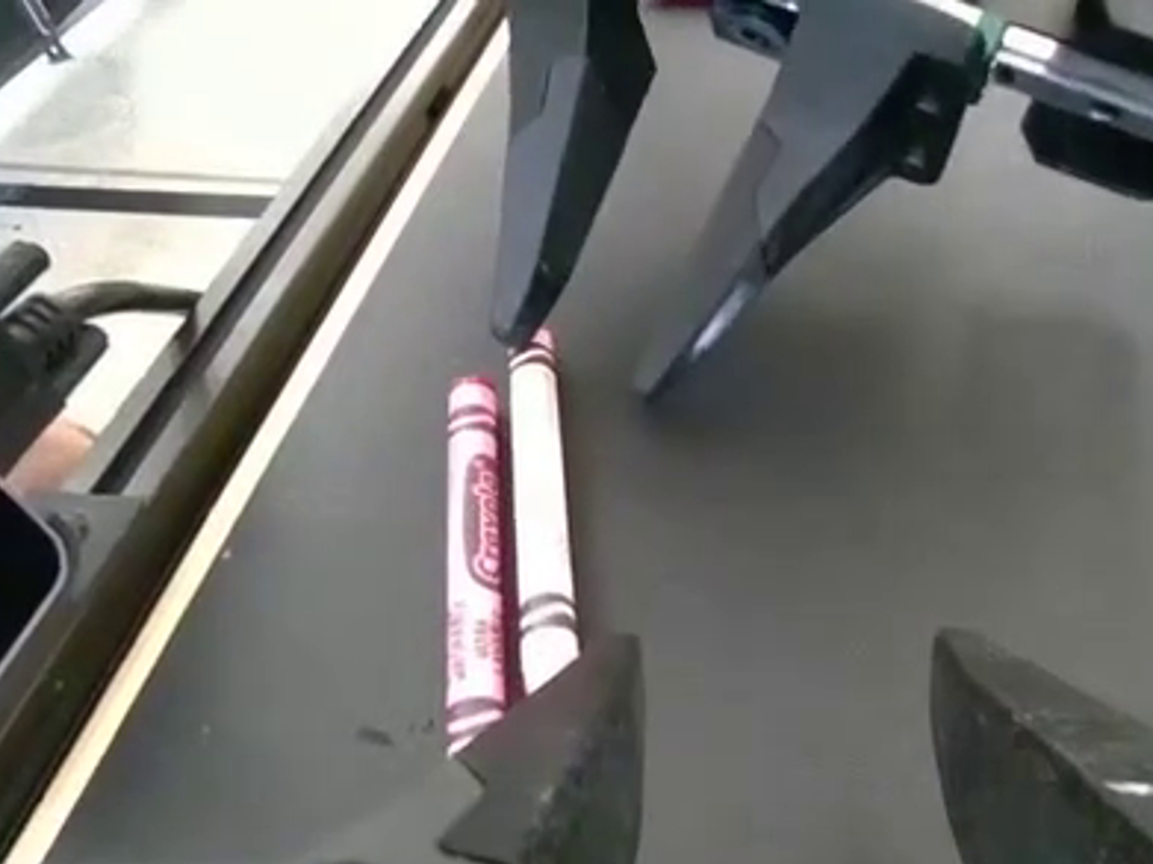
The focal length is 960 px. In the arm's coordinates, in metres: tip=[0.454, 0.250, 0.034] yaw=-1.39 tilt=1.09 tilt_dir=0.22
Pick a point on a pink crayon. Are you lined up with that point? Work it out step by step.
Pink crayon: pixel (473, 635)
Going straight down, the gripper lands at: (798, 819)
Gap right in the picture ~ -0.048 m
Gap up in the picture ~ 0.027 m
Picture right, in the arm's axes = (cos(yaw), sin(yaw)) = (cos(-1.39), sin(-1.39)) = (0.180, -0.984)
Picture up, in the arm's axes = (-sin(yaw), cos(yaw)) = (0.984, 0.180)
Move = gap right * picture right + gap up * picture up = -0.048 * (0.180, -0.984) + 0.027 * (0.984, 0.180) = (0.018, 0.052) m
Target = tip + move = (0.454, 0.250) + (0.018, 0.052) = (0.472, 0.302) m
Length of the move = sqrt(0.018**2 + 0.052**2) = 0.055 m
Lined up (within 0.02 m)? 0.055 >= 0.02, so no
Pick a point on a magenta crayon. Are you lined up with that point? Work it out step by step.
Magenta crayon: pixel (544, 555)
Going straight down, the gripper lands at: (798, 819)
Gap right in the picture ~ -0.038 m
Gap up in the picture ~ 0.041 m
Picture right, in the arm's axes = (cos(yaw), sin(yaw)) = (cos(-1.39), sin(-1.39)) = (0.180, -0.984)
Picture up, in the arm's axes = (-sin(yaw), cos(yaw)) = (0.984, 0.180)
Move = gap right * picture right + gap up * picture up = -0.038 * (0.180, -0.984) + 0.041 * (0.984, 0.180) = (0.034, 0.045) m
Target = tip + move = (0.454, 0.250) + (0.034, 0.045) = (0.488, 0.295) m
Length of the move = sqrt(0.034**2 + 0.045**2) = 0.056 m
Lined up (within 0.02 m)? 0.056 >= 0.02, so no
